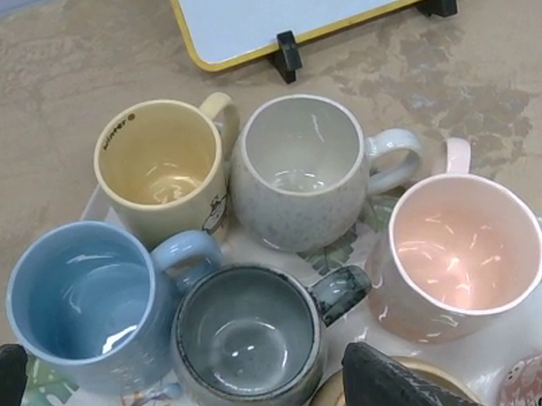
**With respect to the yellow cup near <161, 153>, does the light blue cup near <92, 298> appear down or up in the frame?
A. down B. up**
A

**Is the light blue cup near <92, 298> to the left or right of the grey-blue cup near <248, 352> in the image?
A. right B. left**
B

**If you start at the grey-blue cup near <248, 352> and move toward the yellow cup near <161, 153> in the picture, do you go down or up?
A. down B. up**
B

**Is the width of the yellow cup near <161, 153> smaller than 4 inches?
A. No B. Yes**
B

**The yellow cup near <161, 153> stays where it is. Does the grey-blue cup near <248, 352> need to be moved left or right to reach it?
A. right B. left**
B

